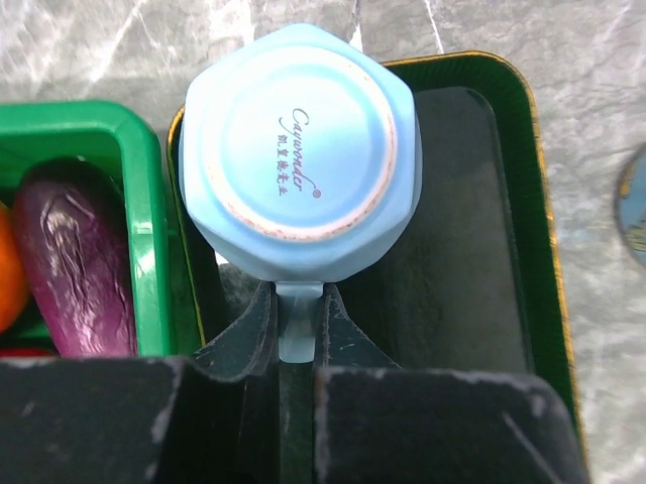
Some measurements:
Question: In 'from the camera, the light blue mug is on the ___ of the eggplant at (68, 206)', which option is incorrect, left or right?
1: left
2: right
Answer: 1

Question: If crop_x is updated from the eggplant's center x to the light blue mug's center x, does the crop move toward the right or left?
1: left
2: right
Answer: 2

Question: Adding atmospheric haze in post, where far objects fade toward gray, which of the light blue mug or the eggplant would fade more toward gray?
1: the eggplant
2: the light blue mug
Answer: 1

Question: Which fits the blank to make this false, farther from or closer to: 'the eggplant is ___ the camera than the light blue mug'?
1: closer to
2: farther from
Answer: 1

